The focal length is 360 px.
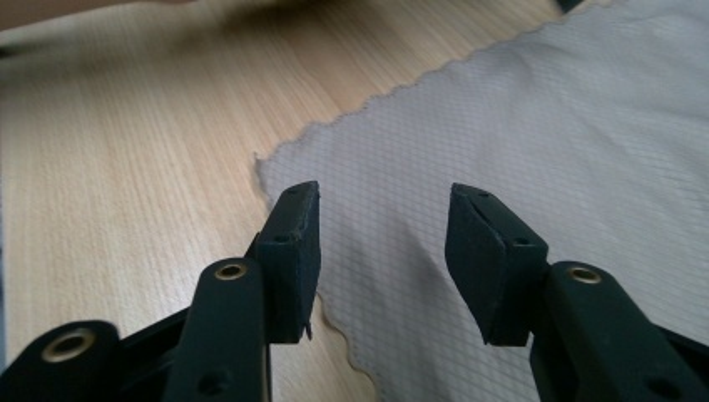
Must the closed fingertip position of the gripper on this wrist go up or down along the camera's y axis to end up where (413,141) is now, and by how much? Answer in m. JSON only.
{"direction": "up", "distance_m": 0.030}

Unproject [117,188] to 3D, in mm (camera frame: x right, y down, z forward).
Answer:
(-88, -5, 135)

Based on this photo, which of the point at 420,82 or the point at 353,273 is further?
the point at 420,82

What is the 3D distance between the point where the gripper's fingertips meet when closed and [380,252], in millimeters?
13

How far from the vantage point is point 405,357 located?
0.104 metres

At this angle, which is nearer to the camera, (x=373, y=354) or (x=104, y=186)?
(x=373, y=354)

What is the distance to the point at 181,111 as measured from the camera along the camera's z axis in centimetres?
15.3

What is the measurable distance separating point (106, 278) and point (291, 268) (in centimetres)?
8.4

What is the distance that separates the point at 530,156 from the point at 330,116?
0.080 meters

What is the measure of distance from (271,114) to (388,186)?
0.059m

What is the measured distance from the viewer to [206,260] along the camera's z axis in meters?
0.120

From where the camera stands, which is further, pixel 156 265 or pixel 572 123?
pixel 572 123

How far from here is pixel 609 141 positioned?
14.2cm

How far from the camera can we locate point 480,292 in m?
0.077

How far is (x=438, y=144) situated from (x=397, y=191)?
1.08 inches

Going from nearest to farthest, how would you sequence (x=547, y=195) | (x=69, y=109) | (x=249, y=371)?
(x=249, y=371) < (x=547, y=195) < (x=69, y=109)

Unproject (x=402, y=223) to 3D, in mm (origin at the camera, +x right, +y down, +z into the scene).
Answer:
(17, 8, 125)

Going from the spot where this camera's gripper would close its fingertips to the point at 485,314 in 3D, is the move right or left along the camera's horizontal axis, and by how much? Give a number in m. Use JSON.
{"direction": "right", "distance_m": 0.018}

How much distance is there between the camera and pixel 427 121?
14.8 cm

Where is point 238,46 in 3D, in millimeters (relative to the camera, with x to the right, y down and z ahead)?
(-55, -74, 174)

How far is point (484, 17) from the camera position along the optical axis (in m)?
0.182

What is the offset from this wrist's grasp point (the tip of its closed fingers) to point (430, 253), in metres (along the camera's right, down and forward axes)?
(0.016, 0.011, 0.007)

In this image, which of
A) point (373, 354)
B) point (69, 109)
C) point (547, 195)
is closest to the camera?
point (373, 354)

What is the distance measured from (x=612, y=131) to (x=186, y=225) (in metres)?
0.167

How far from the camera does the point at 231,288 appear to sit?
0.206 feet

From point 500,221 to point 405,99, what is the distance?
9.1 centimetres

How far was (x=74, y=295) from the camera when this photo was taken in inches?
4.52
